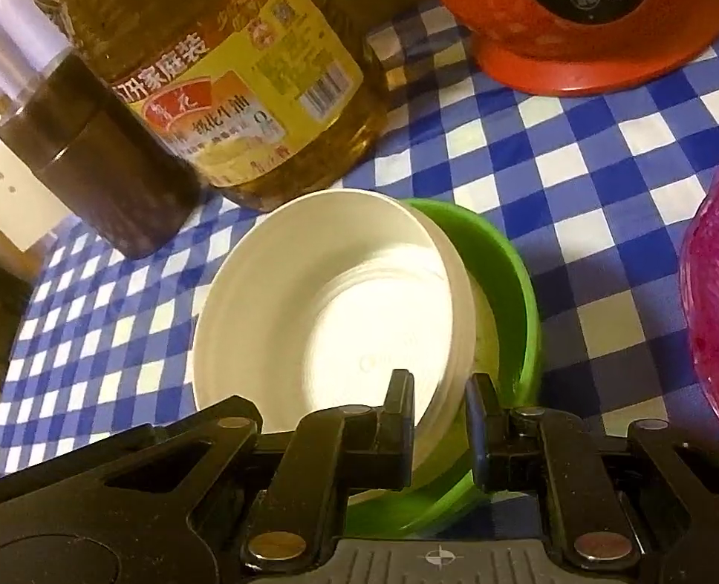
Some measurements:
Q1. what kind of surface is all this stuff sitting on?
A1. a blue and white checkered cloth

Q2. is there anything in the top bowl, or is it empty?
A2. it's empty

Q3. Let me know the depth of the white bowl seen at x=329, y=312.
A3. 8.5 in

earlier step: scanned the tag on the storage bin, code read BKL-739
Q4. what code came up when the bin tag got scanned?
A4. the bin tag's code was BKL-739.

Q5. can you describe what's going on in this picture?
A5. a black gripper is reaching toward some stacked bowls on a checked cloth. around them are a big bottle of golden liquid with a yellow label, a dark cylindrical container, something orange-red with a round base, and the edge of a shiny pink item.

